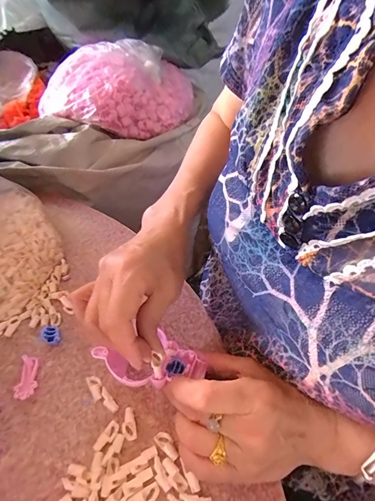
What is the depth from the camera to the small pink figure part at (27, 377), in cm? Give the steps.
Opposite edges: (33, 357), (21, 400)
True size parallel to the image plane ≈ 4.3 cm
Apparent size = √((33 − 21)² + (400 − 357)²) = 45 px
Focal length ≈ 290 px
Depth = focal length × true size ÷ apparent size = 290 × 4.3 ÷ 45 = 27.7 cm
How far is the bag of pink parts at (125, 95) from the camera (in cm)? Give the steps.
Opposite edges: (52, 74), (193, 111)
True size parallel to the image plane ≈ 29.0 cm
Apparent size = √((193 − 52)² + (111 − 74)²) = 146 px
Depth = focal length × true size ÷ apparent size = 290 × 29.0 ÷ 146 = 57.6 cm
